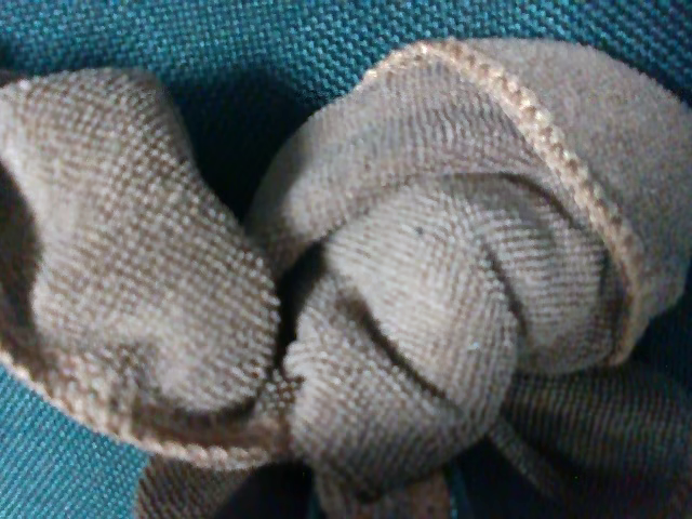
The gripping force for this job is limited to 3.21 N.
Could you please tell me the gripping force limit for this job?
The gripping force limit is 3.21 N.

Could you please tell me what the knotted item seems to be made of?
It seems to be made of a soft, textured woven or knitted fabric.

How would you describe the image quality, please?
Slightly blurry and grainy

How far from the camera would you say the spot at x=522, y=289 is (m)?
0.080

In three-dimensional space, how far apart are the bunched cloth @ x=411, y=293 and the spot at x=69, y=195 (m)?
0.043

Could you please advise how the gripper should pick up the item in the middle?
Grip it gently around the thick central part and lift slowly, so the loose parts don't snag.

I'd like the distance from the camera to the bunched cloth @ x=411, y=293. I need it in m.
0.079

